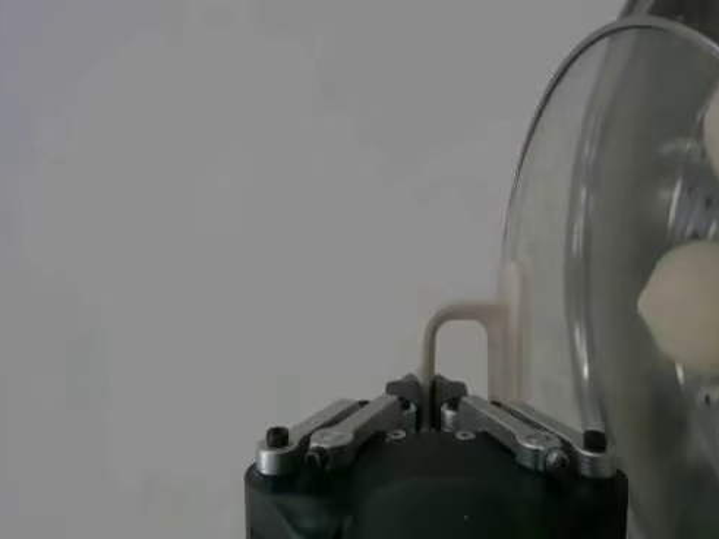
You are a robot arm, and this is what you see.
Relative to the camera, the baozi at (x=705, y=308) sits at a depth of 0.22 m.
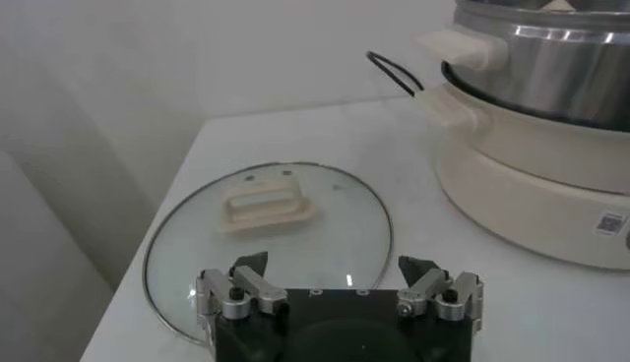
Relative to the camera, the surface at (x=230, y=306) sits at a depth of 0.15 m.
